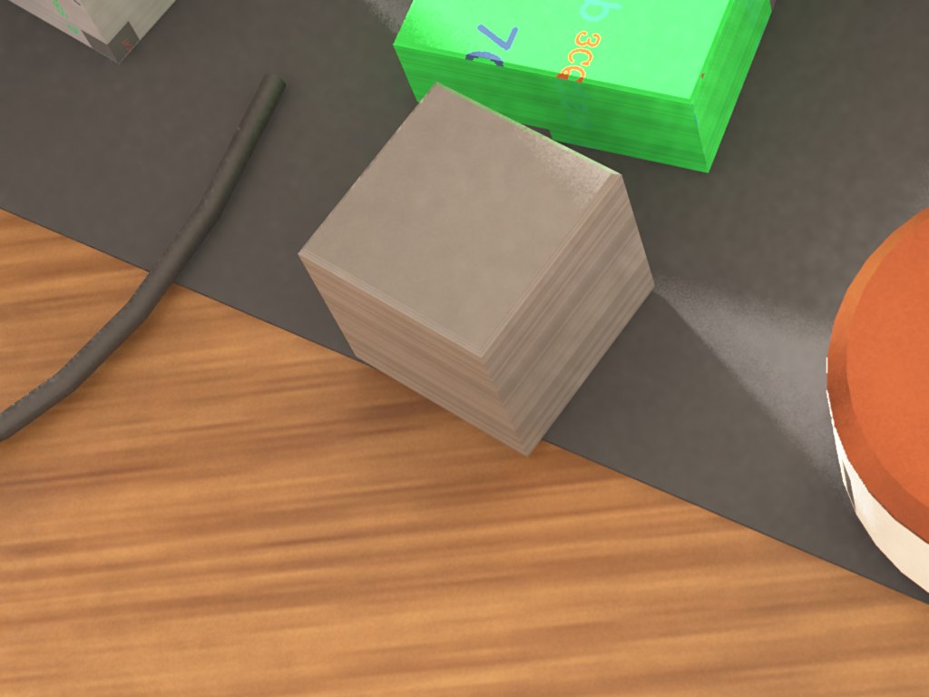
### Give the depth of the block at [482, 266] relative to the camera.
16.7 in

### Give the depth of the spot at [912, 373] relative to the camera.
16.0 in

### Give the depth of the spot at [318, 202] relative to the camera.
19.6 in

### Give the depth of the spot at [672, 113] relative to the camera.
18.2 in

